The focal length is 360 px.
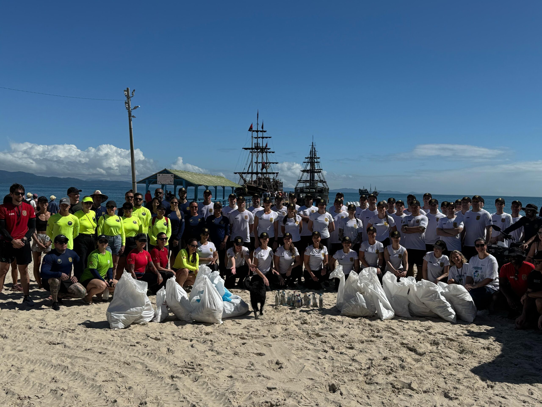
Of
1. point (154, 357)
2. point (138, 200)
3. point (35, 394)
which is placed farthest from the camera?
point (138, 200)

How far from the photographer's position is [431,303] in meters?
5.14

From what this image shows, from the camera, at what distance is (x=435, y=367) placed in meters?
3.87

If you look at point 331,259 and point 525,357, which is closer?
point 525,357

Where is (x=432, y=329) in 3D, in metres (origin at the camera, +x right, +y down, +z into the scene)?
(2.17, 1.69, 4.85)

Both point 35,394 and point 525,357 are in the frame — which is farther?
point 525,357

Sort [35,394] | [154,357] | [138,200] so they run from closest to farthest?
[35,394], [154,357], [138,200]

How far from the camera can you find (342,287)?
5.57 meters

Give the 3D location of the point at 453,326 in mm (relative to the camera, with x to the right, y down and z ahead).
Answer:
(2517, 1698, 4953)

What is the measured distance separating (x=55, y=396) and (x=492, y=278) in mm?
5868

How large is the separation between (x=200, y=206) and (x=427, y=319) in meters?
5.17

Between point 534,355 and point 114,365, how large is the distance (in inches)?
185

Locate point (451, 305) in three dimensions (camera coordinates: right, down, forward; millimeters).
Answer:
(2607, 1473, 5207)

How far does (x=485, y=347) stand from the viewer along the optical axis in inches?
170

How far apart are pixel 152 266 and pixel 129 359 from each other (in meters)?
2.37

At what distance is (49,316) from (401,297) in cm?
515

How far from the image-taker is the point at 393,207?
8.31m

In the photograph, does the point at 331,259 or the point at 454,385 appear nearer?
the point at 454,385

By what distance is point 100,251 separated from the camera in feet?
19.2

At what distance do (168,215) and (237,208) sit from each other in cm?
143

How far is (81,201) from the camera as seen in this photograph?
6625 mm

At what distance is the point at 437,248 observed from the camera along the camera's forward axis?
618cm

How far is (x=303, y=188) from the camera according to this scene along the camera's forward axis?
206 ft
